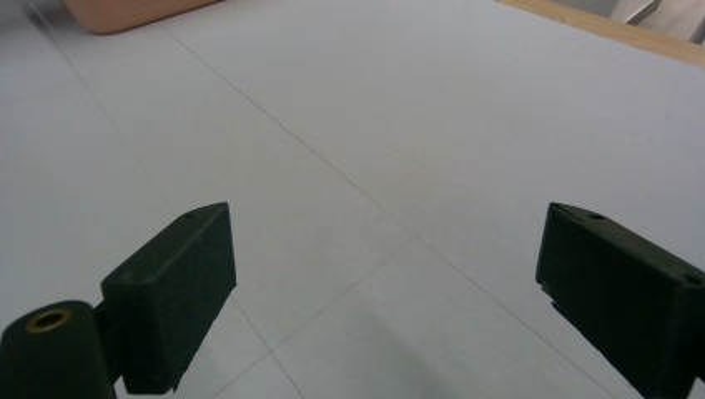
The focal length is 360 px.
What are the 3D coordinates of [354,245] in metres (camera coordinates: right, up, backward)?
(0.002, -0.024, -0.191)

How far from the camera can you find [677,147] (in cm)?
23.3

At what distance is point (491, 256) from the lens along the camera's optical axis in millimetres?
184

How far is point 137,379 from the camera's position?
0.211 feet

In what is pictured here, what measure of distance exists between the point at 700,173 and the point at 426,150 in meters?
0.164

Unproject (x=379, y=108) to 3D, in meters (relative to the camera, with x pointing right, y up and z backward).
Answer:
(0.022, 0.068, -0.269)

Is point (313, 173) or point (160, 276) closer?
point (160, 276)

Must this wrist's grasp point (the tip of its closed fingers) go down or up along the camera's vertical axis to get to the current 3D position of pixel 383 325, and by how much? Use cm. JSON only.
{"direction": "down", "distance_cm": 4.8}

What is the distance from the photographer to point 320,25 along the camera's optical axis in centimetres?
36.3

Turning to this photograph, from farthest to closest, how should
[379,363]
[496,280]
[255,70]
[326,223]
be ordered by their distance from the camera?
[255,70] → [326,223] → [496,280] → [379,363]

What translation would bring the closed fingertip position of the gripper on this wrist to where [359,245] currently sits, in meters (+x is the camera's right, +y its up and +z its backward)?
(-0.004, -0.016, -0.079)

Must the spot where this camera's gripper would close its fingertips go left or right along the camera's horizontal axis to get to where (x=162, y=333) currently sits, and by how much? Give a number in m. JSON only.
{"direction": "left", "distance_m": 0.042}

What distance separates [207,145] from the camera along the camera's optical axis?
24.8 centimetres

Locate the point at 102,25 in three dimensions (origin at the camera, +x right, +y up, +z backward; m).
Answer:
(-0.245, 0.172, -0.352)

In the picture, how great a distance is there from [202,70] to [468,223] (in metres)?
0.257

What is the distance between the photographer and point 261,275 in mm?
181

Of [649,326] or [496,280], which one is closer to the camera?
[649,326]

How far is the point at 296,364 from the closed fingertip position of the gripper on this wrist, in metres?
0.080

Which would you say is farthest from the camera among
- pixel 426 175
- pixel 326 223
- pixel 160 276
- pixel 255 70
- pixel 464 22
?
pixel 464 22

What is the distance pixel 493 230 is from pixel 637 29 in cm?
36.2

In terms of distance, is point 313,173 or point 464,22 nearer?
point 313,173

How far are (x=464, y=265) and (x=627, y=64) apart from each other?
260 millimetres

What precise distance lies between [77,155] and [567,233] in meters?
0.289

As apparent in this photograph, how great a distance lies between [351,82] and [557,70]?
17.1 cm

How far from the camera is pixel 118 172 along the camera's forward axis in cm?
23.3

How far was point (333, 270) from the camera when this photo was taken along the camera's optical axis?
0.595 ft

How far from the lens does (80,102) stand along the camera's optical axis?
28.4 centimetres
